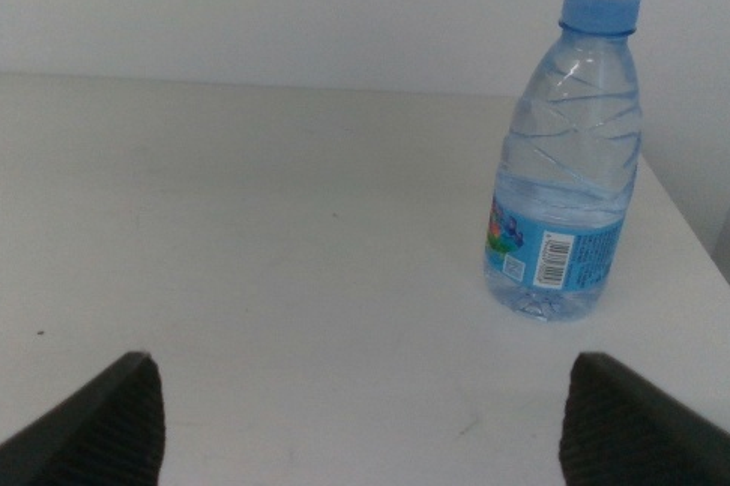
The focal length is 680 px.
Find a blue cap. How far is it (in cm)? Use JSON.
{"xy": [600, 6], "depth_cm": 28.7}
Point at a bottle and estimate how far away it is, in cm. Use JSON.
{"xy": [570, 147], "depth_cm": 31.4}
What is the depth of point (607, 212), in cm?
32.6
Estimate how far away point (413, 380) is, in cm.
32.6
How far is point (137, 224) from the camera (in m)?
0.432
